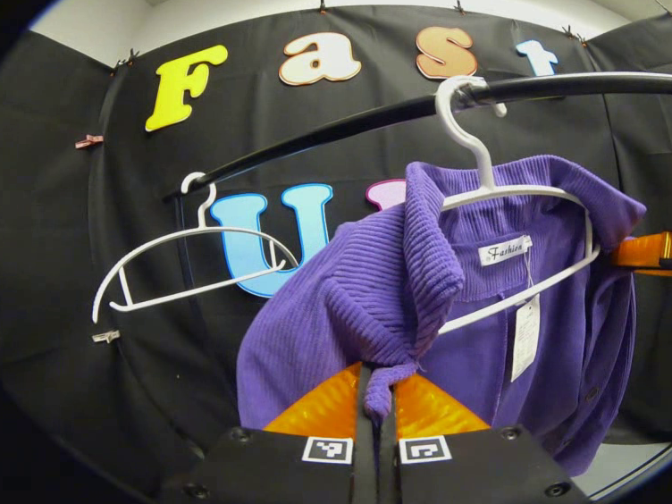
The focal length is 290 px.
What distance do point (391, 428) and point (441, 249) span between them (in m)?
0.085

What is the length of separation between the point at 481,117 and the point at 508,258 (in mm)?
752

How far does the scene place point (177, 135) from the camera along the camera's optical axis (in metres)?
0.744

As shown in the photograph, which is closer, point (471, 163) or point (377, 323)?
point (377, 323)

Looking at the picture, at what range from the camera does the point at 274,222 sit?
749mm

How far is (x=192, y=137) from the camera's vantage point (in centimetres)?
74.6

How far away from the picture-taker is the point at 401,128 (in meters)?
0.725

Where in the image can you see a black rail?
(607, 86)

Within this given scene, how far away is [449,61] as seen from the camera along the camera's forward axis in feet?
2.294

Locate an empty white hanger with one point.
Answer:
(187, 262)

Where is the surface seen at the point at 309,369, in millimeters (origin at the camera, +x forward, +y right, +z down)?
(135, -15, 68)

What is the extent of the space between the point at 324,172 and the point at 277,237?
0.772ft

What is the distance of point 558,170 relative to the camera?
17.0 cm

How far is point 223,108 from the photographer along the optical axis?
2.426 feet

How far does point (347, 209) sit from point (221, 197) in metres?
0.360

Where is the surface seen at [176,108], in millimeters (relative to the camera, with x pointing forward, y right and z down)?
(735, -558, -520)

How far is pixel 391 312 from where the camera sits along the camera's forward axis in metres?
0.128

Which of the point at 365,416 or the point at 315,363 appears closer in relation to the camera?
the point at 365,416

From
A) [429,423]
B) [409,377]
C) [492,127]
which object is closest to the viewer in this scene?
[429,423]

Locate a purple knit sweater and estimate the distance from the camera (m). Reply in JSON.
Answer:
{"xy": [374, 288], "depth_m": 0.134}
